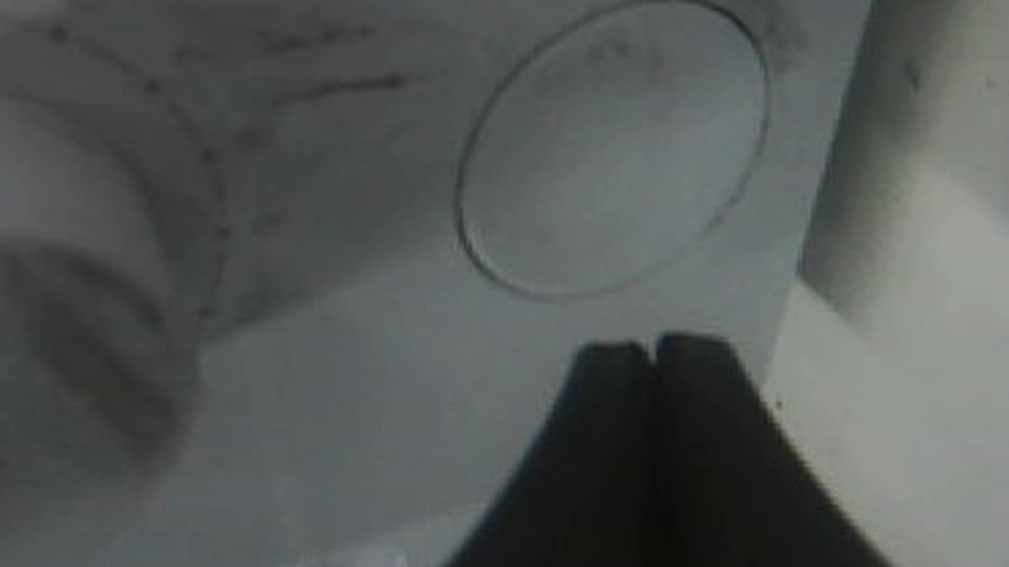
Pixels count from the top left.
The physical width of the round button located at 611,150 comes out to 3.8 cm.
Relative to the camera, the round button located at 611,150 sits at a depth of 14.2 cm.
